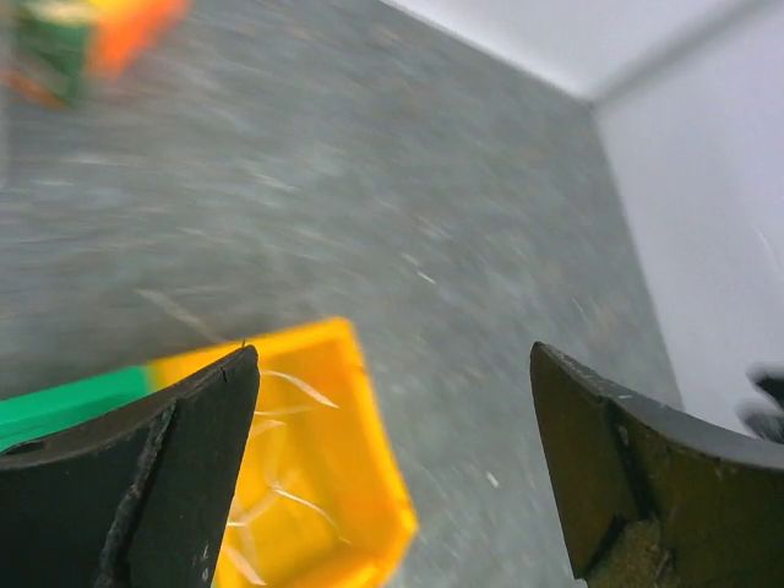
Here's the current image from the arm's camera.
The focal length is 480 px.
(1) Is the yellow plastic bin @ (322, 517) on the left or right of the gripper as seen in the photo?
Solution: Left.
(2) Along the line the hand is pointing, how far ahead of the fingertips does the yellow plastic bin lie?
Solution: 0.017 meters.
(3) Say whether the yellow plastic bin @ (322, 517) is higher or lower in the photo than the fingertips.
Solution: Lower.
